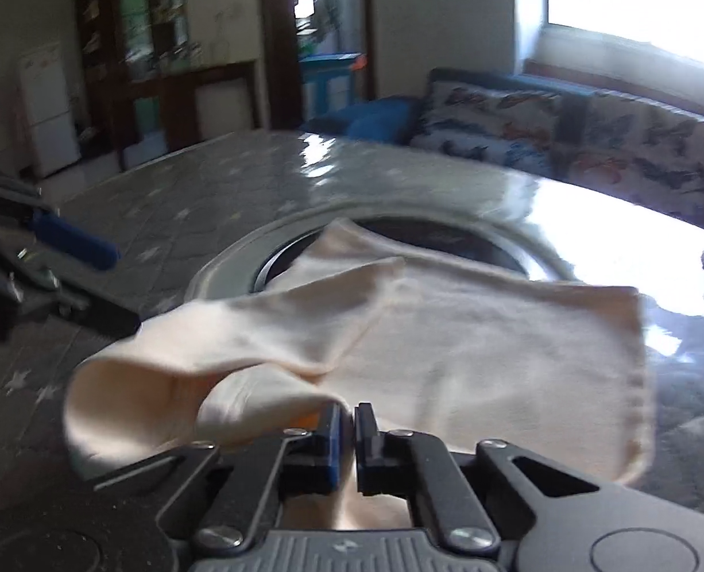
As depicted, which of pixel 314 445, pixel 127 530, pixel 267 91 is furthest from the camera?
pixel 267 91

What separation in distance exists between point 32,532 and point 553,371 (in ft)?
0.86

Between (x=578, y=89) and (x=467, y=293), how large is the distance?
1765mm

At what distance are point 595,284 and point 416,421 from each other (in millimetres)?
223

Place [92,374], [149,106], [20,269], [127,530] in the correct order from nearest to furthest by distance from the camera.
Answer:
[127,530]
[20,269]
[92,374]
[149,106]

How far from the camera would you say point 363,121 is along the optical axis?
5.156ft

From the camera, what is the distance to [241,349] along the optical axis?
9.52 inches

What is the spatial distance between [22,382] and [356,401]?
25.0cm

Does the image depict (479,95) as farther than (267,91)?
No

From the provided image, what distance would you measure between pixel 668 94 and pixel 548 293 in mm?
2055

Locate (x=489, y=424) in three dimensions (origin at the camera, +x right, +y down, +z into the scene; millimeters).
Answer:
(73, 73, 210)

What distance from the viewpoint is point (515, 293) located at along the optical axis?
0.32 meters

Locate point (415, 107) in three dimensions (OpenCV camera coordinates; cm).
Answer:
(29.6, -83.6, 185.8)

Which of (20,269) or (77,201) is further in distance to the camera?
(77,201)

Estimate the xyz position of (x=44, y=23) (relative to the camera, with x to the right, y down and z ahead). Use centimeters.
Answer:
(-335.8, -298.0, 312.1)

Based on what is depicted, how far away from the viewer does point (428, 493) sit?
0.222ft

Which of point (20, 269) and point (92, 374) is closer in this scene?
point (20, 269)

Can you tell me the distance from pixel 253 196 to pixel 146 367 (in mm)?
359

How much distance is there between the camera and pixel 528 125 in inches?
63.64

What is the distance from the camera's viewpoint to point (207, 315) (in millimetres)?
270

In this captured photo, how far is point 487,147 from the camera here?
1636 millimetres

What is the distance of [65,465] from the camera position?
18.7 centimetres

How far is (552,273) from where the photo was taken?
0.35 meters
